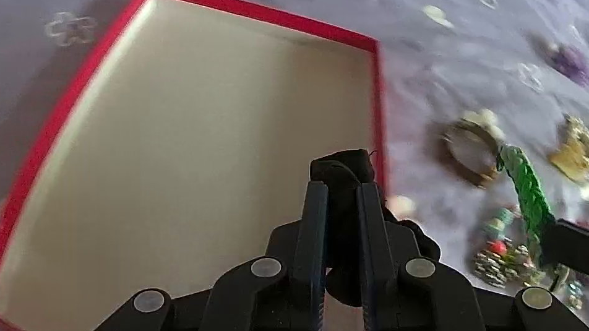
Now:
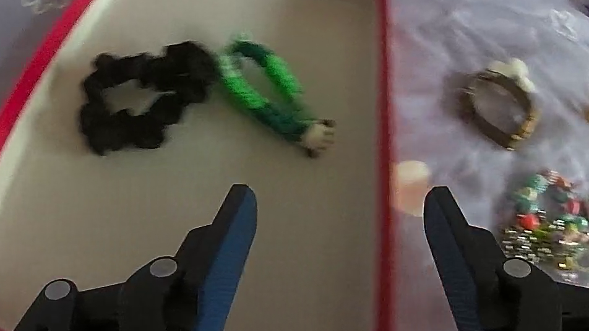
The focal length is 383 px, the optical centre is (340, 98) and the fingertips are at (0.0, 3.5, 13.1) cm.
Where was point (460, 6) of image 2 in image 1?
[437, 61]
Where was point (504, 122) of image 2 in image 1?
[477, 165]
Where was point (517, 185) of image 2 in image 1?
[487, 217]
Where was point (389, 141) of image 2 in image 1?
[384, 180]
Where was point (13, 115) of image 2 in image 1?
[47, 144]
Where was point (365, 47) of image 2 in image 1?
[360, 98]
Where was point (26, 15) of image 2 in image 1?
[50, 46]
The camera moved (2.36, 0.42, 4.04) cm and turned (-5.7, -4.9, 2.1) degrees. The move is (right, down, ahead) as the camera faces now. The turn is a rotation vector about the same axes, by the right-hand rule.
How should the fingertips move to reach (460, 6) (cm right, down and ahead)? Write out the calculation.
Same point in image 1: (437, 61)
Lens distortion: too large to triangulate
Estimated depth ~ 32.3 cm
Right of the camera ~ 10.7 cm
Down from the camera ~ -8.2 cm
Offset = (right, down, depth) - fingertips = (10.7, -8.2, 32.3) - (0.0, 3.5, 13.1) = (10.7, -11.7, 19.2) cm
If I closed now, would that point be between the fingertips? no
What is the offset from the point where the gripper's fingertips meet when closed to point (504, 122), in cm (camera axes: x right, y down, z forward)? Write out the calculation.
Same point in image 1: (477, 165)
Lens distortion: too large to triangulate
Estimated depth ~ 26.4 cm
Right of the camera ~ 12.2 cm
Down from the camera ~ 1.8 cm
Offset = (right, down, depth) - fingertips = (12.2, 1.8, 26.4) - (0.0, 3.5, 13.1) = (12.2, -1.7, 13.3) cm
If I closed now, would that point be between the fingertips? no
